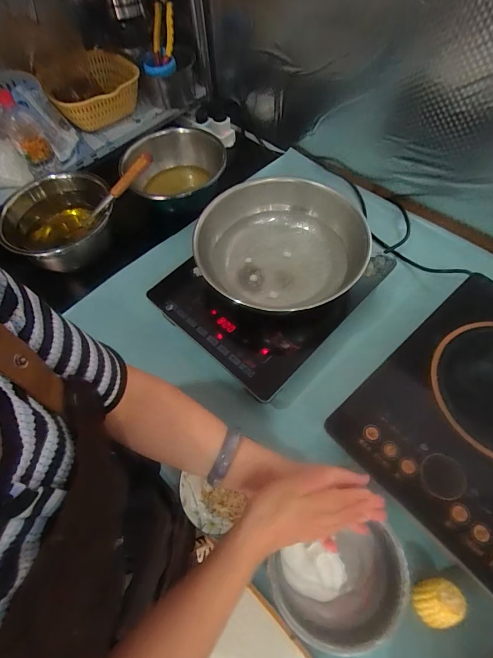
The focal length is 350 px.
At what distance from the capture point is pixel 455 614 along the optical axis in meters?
0.419

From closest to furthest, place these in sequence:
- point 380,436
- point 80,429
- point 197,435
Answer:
point 80,429 → point 197,435 → point 380,436

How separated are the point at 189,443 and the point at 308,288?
382 mm

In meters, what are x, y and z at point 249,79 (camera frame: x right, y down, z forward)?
(0.006, -0.692, 0.978)

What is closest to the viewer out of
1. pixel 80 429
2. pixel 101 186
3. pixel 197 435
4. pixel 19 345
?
pixel 19 345

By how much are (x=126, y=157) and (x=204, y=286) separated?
470 millimetres

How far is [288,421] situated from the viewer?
620 mm

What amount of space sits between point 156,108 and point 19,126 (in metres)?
0.364

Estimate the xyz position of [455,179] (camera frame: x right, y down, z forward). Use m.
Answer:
(0.439, -0.312, 0.743)

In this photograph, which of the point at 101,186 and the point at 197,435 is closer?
the point at 197,435

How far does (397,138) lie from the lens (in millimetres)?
772

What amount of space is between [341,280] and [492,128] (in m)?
0.384

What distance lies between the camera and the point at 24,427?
0.705 feet

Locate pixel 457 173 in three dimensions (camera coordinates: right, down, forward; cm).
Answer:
(43.5, -31.9, 73.0)

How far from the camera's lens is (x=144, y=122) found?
3.053 feet

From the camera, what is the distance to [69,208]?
33.08 inches

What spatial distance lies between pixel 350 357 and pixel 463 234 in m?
0.422

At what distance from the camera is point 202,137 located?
906 mm

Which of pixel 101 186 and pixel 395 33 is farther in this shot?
pixel 101 186

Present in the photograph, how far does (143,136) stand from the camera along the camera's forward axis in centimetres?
90.7

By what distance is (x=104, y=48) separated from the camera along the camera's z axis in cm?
93.8

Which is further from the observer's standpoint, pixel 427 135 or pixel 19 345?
pixel 427 135

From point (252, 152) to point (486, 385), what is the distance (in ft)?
2.920
